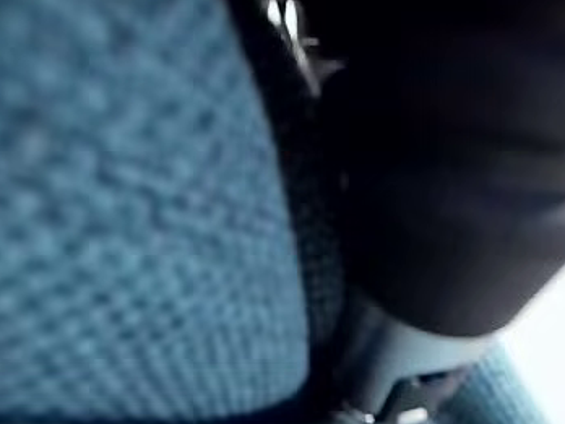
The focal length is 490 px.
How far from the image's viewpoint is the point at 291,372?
7.2 centimetres

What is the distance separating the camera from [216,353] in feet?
0.20

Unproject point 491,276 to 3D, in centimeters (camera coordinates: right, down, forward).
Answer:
(2.8, 0.9, 6.3)

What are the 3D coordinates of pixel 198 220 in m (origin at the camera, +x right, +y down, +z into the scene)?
(-0.009, 0.001, 0.054)

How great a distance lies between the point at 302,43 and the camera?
8.7cm

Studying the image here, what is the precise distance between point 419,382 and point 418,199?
0.126 ft

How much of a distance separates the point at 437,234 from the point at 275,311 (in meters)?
0.02

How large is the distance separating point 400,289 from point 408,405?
1.13 inches

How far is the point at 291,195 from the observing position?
7.0cm

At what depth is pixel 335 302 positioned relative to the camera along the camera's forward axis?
78 millimetres

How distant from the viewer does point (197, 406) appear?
0.199 feet

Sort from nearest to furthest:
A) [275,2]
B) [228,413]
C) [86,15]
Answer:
[86,15], [228,413], [275,2]

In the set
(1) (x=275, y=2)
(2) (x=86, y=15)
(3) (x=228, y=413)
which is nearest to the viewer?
(2) (x=86, y=15)

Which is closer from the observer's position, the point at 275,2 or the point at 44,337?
the point at 44,337

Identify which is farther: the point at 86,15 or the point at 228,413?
the point at 228,413

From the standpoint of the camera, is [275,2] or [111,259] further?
[275,2]

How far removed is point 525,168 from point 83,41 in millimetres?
47

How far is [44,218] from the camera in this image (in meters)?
0.04

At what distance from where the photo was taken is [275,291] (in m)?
0.06

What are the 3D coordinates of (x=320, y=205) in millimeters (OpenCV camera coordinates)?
(6, -1, 73)

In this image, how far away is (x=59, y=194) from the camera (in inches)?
1.80

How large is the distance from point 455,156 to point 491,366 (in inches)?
2.21
